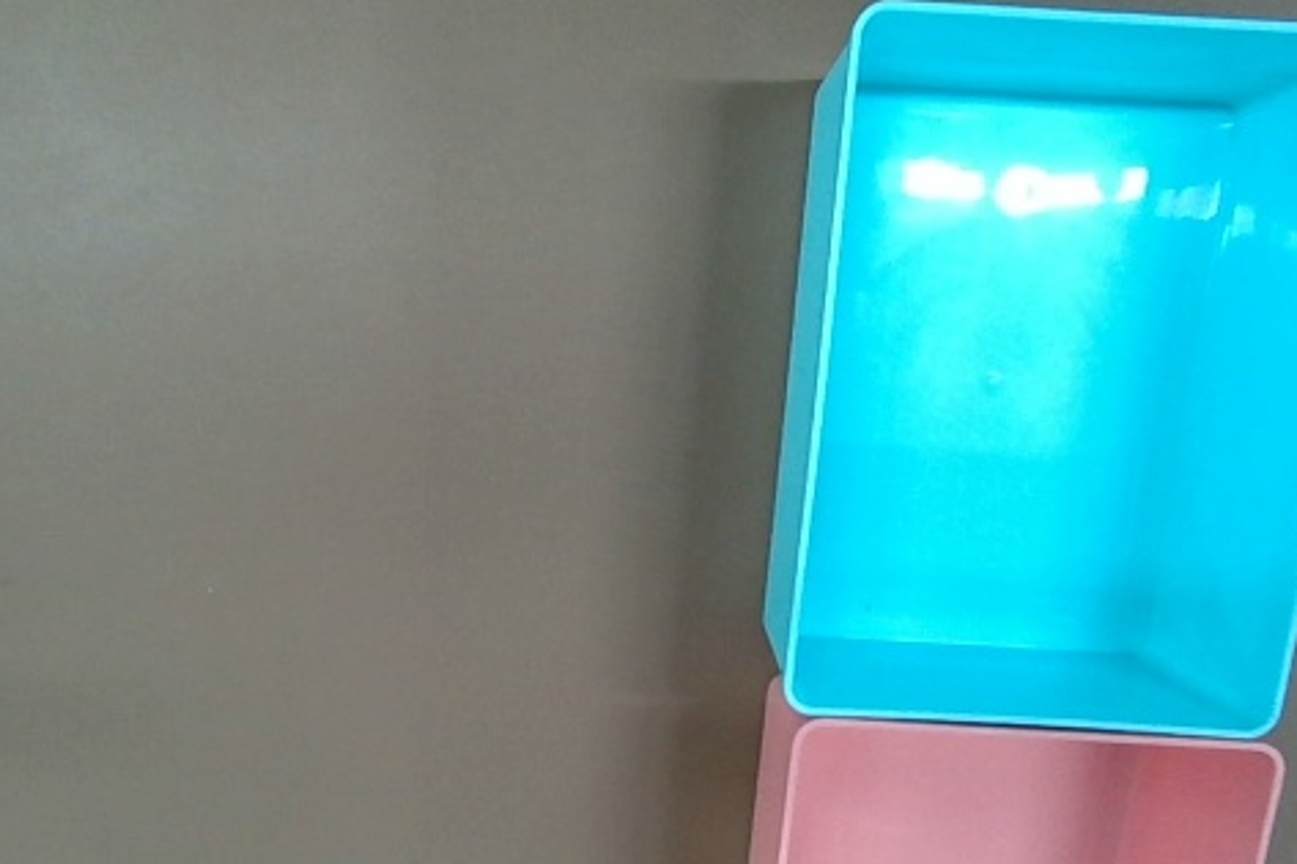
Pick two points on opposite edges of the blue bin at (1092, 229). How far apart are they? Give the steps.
True size ≈ 32.5 cm
Edge pixels: (1046, 723), (1117, 14)
Apparent size = √((1117 − 1046)² + (723 − 14)²) = 713 px
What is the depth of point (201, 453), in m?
0.588
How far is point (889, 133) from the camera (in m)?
0.553
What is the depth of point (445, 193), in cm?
55.9
